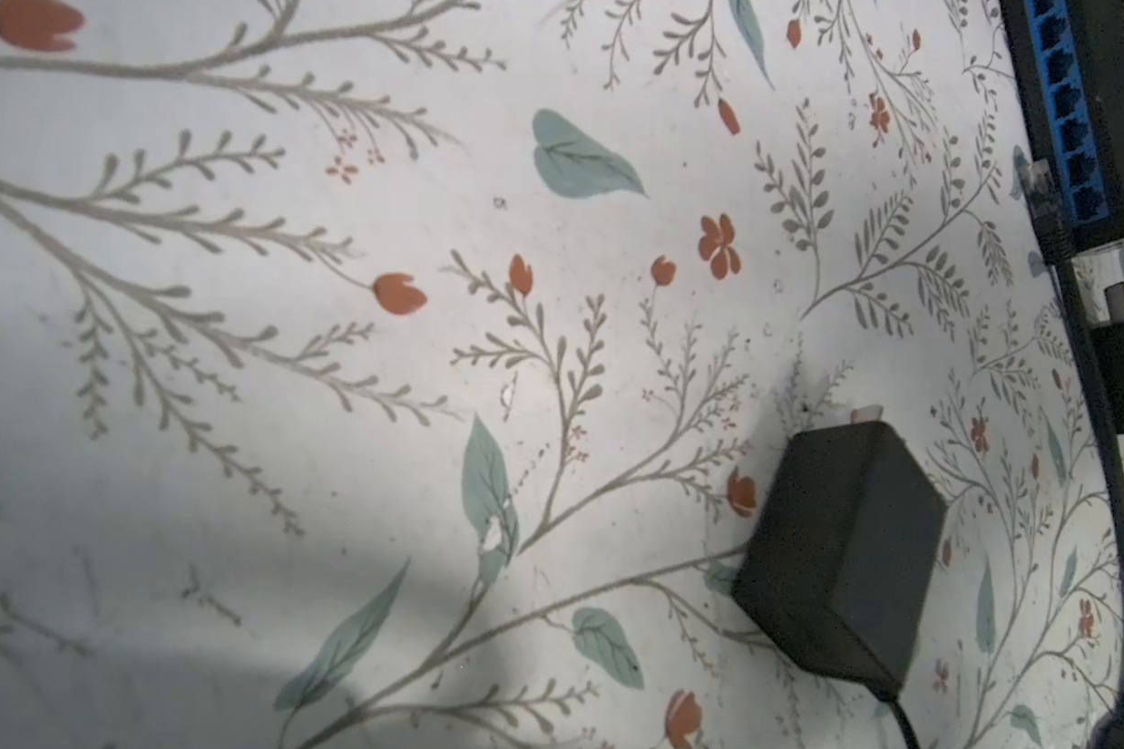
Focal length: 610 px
The estimate for the length of the black power adapter at (839, 552) is 60 millimeters.
In this image, the depth of the black power adapter at (839, 552) is roughly 133 millimeters.
